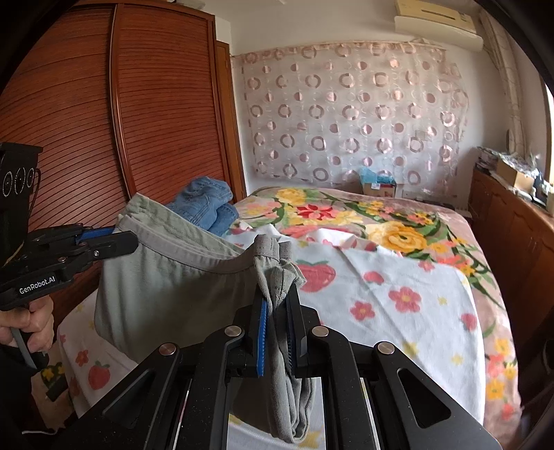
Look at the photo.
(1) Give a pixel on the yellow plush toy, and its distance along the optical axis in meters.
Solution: no yellow plush toy visible
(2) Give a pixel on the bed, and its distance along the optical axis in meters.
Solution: [398, 312], 0.24 metres
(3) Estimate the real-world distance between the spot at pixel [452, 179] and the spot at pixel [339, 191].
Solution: 1.17 metres
